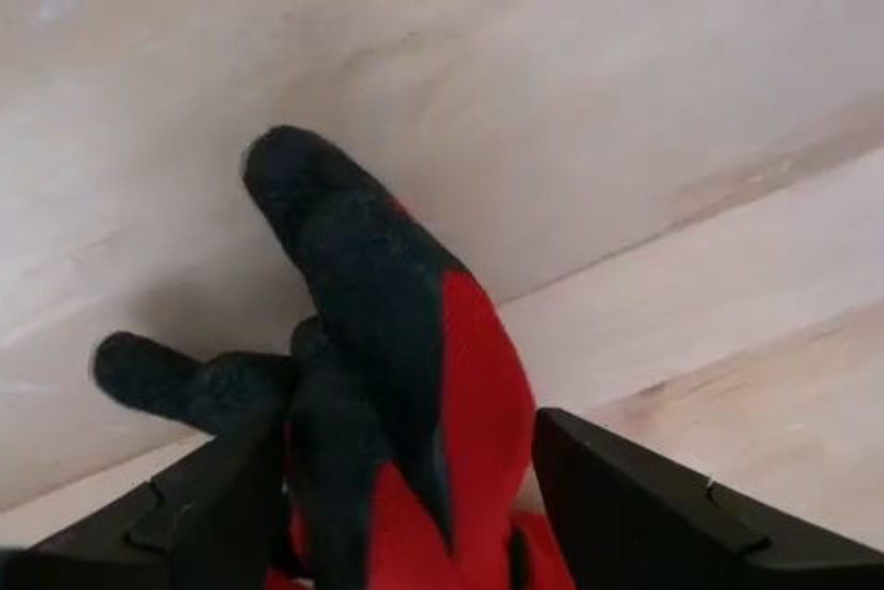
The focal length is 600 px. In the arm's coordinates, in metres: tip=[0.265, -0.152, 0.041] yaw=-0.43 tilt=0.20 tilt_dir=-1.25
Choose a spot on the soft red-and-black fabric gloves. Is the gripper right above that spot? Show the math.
Soft red-and-black fabric gloves: at (392, 423)
Where the gripper would land: (414, 440)
Error right in the picture ≈ -0.006 m
Error up in the picture ≈ 0.013 m
Picture right, in the arm's axes = (cos(yaw), sin(yaw)) = (cos(-0.43), sin(-0.43)) = (0.909, -0.417)
Picture up, in the arm's axes = (-sin(yaw), cos(yaw)) = (0.417, 0.909)
Move = error right * picture right + error up * picture up = -0.006 * (0.909, -0.417) + 0.013 * (0.417, 0.909) = (0.000, 0.014) m
Target = tip + move = (0.265, -0.152) + (0.000, 0.014) = (0.265, -0.138) m
Length of the move = sqrt(0.000^2 + 0.014^2) = 0.014 m
Lined up (within 0.02 m)? 0.014 < 0.02, so yes
